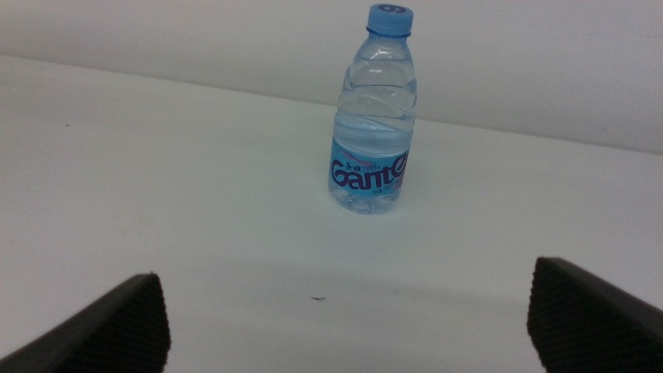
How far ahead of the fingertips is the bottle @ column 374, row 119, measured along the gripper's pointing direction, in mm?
239
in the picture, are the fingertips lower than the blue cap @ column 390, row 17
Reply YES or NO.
YES
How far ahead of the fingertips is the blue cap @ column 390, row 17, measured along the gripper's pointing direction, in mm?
222
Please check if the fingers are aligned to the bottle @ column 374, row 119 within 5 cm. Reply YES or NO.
YES
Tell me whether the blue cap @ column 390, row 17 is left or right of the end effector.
right
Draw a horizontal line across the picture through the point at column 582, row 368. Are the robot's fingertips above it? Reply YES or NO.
YES
